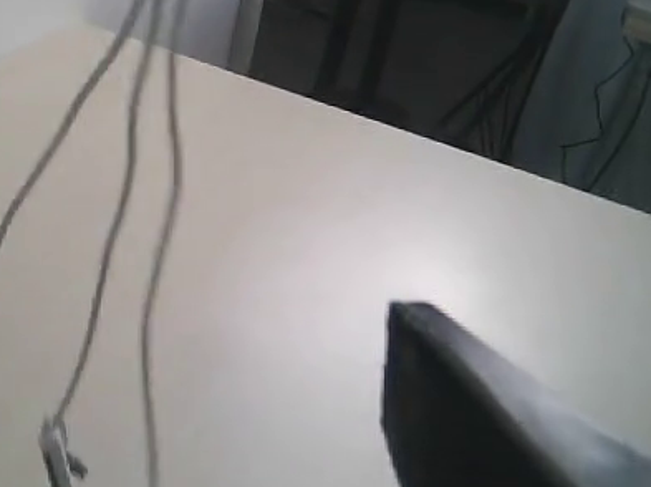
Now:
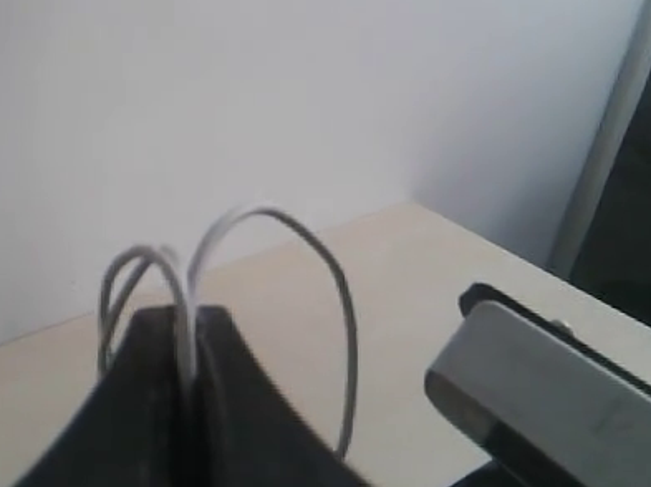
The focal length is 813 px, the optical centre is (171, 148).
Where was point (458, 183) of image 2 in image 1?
[132, 1]
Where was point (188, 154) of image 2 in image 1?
out of view
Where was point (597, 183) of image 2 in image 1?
[258, 1]
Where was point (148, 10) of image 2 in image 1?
out of view
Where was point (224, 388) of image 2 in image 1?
on the gripper
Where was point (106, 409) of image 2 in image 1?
on the gripper
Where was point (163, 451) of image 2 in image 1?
on the gripper
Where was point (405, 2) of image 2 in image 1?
out of view
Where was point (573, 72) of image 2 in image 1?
out of view
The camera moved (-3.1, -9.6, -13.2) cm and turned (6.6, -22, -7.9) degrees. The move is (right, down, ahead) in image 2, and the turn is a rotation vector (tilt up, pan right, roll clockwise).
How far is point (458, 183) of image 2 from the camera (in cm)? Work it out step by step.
In image 1: (132, 1)
Lens distortion: small
Corrected for the turn = (132, 1) rotated by (-6.6, 22, 7.9) degrees = (468, 109)
Parallax in y = 109 - 183 = -74 px
Pixels from centre = 109 - 148 = -39 px
Depth = (focal length * move down - pixels from centre * move ahead) / parallax = (813 * (-9.6) - (-39) * (-13.2)) / (-74) = (-7804.8 - 514.8) / (-74) = -8319.6 / (-74) = 112.4 cm
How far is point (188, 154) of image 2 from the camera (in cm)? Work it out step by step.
In image 1: out of view, so can't triangulate
Estimated depth: about 79.0 cm
